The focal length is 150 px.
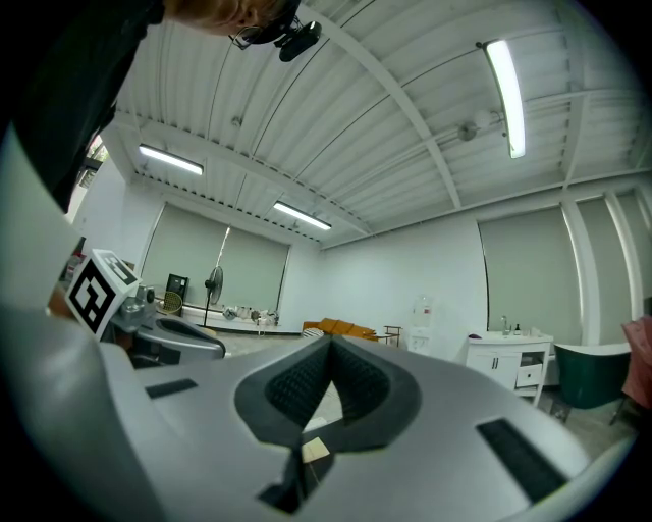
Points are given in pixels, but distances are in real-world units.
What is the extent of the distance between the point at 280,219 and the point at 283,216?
22.8cm

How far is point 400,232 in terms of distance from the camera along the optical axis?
3.097m

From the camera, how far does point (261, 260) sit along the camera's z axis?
397.6cm

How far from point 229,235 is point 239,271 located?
980 millimetres

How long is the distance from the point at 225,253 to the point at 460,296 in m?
4.921

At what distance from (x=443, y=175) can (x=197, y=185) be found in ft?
14.672

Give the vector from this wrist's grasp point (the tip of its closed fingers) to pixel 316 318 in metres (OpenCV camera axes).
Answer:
(-0.388, 1.735, 4.262)

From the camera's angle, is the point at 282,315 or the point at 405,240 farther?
the point at 282,315

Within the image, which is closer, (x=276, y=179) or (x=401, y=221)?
(x=276, y=179)

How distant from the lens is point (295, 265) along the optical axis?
452.0 centimetres

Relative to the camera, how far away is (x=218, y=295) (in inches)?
108.06

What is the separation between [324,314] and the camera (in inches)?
164.08

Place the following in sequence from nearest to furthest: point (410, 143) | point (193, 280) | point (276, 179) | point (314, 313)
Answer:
1. point (410, 143)
2. point (276, 179)
3. point (193, 280)
4. point (314, 313)

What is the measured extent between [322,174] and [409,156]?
1.271 m

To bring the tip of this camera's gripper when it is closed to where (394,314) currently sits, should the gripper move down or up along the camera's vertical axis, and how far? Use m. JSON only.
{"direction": "down", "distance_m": 1.020}

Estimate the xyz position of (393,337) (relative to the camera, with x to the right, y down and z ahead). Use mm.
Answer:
(1172, 1458, 2510)

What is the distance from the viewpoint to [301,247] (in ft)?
15.385

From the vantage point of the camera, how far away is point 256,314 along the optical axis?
3.551 metres

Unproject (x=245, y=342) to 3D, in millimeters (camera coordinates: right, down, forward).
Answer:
(-1743, 1725, 2702)

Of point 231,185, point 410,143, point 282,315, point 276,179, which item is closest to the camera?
point 410,143

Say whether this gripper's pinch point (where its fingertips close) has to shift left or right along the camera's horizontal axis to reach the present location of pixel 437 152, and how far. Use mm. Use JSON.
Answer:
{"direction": "right", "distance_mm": 1222}

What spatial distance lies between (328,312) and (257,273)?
2.193 m

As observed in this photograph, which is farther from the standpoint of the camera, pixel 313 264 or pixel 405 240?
pixel 313 264

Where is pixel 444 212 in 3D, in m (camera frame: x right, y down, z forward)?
(1.995, -0.795, 2.245)

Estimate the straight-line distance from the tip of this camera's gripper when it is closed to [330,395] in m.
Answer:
2.138

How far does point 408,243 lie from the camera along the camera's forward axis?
2.903m

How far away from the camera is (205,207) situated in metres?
3.114
